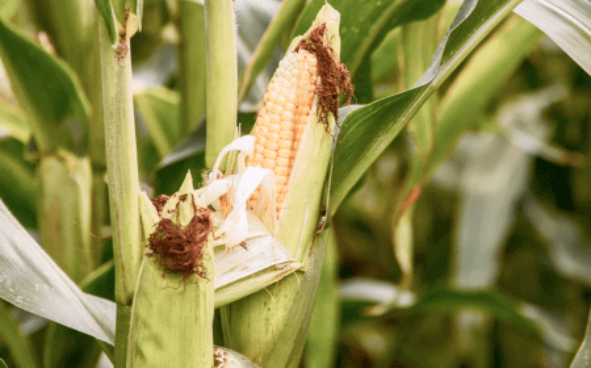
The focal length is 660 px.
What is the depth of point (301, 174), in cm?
46.1
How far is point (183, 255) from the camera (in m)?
0.385
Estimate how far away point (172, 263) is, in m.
0.390
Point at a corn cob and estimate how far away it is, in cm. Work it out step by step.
Position in the image: (284, 118)
Opposite edges: (252, 205), (301, 49)
Size in the image = √((301 - 252)² + (205 - 49)²) = 164 px
True size ≈ 11.6 cm
Distance = focal length × true size / size in the image = 660 × 11.6 / 164 = 46.7 cm
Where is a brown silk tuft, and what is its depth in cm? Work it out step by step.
Position in the image: (328, 75)
Opposite edges: (317, 26), (338, 120)
Size in the image = √((338 - 317)² + (120 - 26)²) = 96 px
True size ≈ 6.6 cm
Distance = focal length × true size / size in the image = 660 × 6.6 / 96 = 45.4 cm
